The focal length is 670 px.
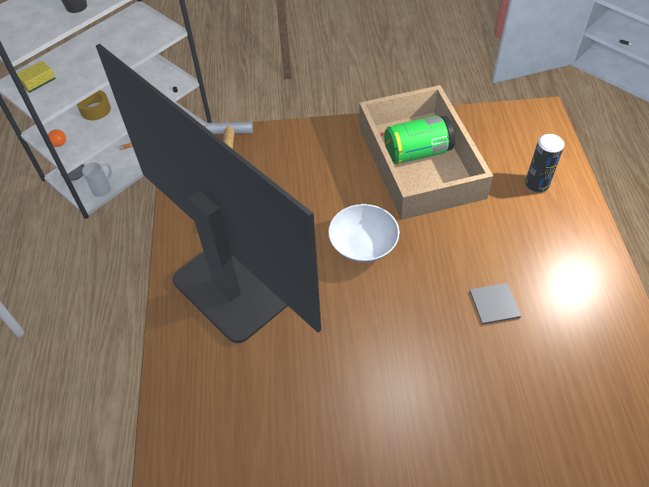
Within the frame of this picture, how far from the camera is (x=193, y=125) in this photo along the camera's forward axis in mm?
973

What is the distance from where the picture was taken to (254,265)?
1.153 metres

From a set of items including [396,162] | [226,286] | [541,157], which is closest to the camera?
[226,286]

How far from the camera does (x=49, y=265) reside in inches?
89.33

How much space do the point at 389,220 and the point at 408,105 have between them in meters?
0.341

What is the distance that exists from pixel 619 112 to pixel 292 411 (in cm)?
205.7

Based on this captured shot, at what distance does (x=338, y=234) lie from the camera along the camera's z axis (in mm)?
1392

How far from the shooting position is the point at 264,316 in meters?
1.287

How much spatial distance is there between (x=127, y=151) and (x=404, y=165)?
4.625 feet

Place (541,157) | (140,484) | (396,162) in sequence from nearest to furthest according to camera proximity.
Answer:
(140,484)
(541,157)
(396,162)

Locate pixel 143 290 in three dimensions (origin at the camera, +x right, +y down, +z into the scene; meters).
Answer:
(-0.598, 0.154, 2.198)

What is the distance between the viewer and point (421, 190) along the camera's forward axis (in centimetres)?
137.9

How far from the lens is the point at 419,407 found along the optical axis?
3.870 ft

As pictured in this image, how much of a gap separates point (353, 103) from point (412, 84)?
271 millimetres

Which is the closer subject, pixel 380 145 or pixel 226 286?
pixel 226 286

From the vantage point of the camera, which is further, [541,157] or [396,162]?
[396,162]

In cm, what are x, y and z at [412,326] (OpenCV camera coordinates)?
(16.9, 15.9, 127.6)

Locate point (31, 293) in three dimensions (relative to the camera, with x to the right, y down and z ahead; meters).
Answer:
(-0.970, 0.165, 2.203)

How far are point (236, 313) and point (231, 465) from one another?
0.954 ft

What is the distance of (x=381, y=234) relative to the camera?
1.400 meters

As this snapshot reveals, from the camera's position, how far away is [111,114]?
2.360m

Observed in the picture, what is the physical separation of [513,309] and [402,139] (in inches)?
17.29
